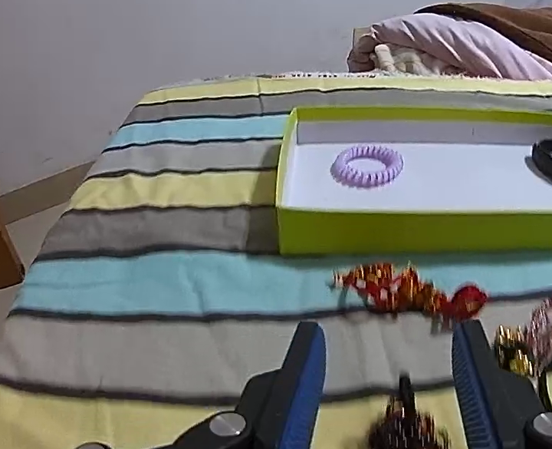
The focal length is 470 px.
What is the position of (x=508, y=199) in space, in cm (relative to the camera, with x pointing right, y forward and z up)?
(16.8, 31.4, 1.8)

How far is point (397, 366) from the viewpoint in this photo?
0.216 m

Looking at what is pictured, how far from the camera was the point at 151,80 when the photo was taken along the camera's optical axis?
1.316 metres

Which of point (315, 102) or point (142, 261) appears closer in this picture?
point (142, 261)

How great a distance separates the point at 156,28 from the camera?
1238 mm

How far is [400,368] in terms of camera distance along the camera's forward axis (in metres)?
0.214

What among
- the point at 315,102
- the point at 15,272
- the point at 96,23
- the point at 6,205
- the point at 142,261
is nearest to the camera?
the point at 142,261

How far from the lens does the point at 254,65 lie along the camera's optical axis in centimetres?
143.4

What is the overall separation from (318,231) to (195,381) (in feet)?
0.362

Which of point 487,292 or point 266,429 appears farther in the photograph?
point 487,292

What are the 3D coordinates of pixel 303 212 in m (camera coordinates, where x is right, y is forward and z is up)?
(0.015, 0.266, 0.007)

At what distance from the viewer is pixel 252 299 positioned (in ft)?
0.853

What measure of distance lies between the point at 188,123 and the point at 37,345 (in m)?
0.271

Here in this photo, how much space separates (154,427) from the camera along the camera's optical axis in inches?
7.84

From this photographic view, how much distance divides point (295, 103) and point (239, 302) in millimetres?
273

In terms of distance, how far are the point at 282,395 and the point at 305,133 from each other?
327 millimetres

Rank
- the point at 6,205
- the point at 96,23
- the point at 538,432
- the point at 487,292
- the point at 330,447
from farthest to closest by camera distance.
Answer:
1. the point at 6,205
2. the point at 96,23
3. the point at 487,292
4. the point at 330,447
5. the point at 538,432

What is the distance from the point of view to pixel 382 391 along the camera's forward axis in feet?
0.676

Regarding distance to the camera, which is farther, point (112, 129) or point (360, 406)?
point (112, 129)

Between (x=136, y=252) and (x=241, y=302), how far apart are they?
84 millimetres

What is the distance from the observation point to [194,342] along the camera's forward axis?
23.9cm

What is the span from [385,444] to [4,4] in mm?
1324

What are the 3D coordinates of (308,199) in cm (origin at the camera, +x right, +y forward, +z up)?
(2.3, 33.0, 1.7)
